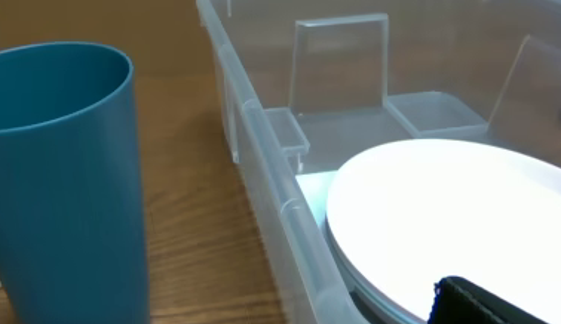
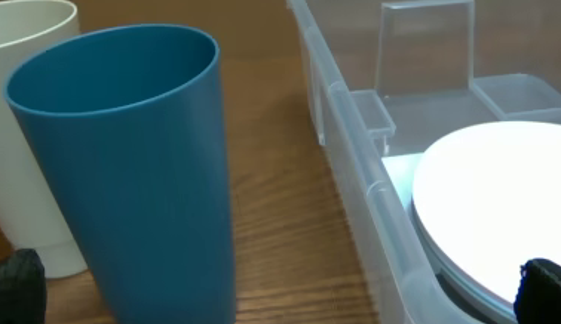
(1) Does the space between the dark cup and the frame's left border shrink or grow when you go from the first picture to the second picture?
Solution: Grow
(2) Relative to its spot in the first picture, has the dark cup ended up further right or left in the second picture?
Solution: Right
